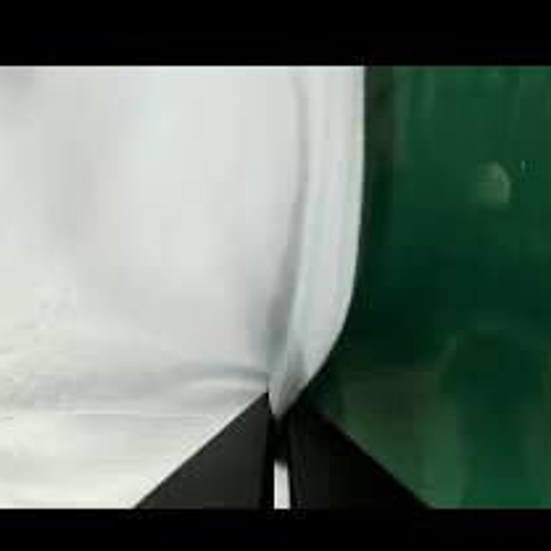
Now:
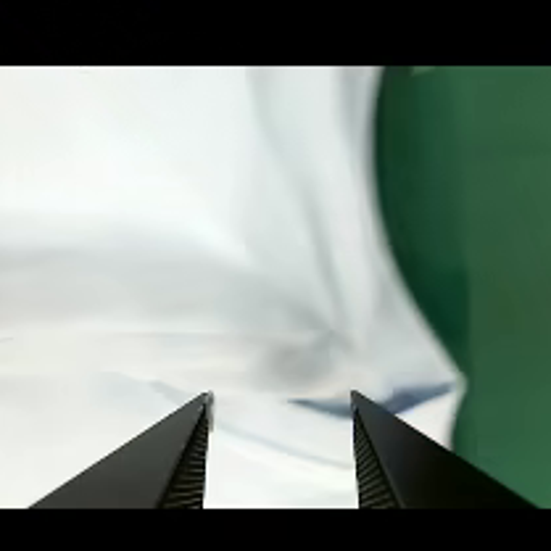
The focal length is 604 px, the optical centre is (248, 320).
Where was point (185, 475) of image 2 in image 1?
on the gripper
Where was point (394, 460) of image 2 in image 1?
on the gripper
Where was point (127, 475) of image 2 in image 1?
on the gripper
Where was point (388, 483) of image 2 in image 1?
on the gripper
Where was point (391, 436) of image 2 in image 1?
on the gripper
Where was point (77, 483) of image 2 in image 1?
on the gripper
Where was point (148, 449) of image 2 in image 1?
on the gripper
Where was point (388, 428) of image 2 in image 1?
on the gripper
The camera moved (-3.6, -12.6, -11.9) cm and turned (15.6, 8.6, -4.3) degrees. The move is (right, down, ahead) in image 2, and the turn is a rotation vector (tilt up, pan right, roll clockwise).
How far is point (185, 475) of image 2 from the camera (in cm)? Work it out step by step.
In image 1: it moves with the camera, so can't triangulate
Estimated depth ≈ 13.9 cm
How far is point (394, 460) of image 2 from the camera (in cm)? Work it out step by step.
In image 1: it moves with the camera, so can't triangulate
Estimated depth ≈ 13.8 cm
